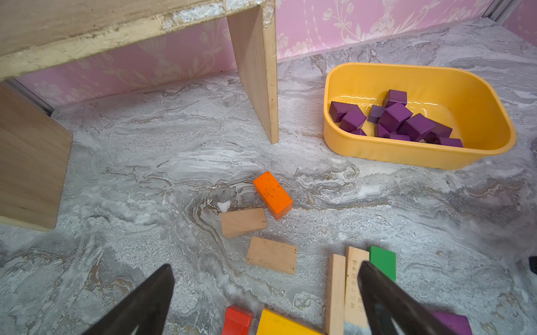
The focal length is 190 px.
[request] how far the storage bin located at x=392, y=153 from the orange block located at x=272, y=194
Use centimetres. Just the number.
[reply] 18.6
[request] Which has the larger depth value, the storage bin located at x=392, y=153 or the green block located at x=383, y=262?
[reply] storage bin
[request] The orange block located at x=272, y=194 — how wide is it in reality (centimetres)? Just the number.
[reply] 3.3
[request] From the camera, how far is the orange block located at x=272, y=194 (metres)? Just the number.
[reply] 0.267
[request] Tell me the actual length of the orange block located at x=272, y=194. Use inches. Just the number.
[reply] 2.5
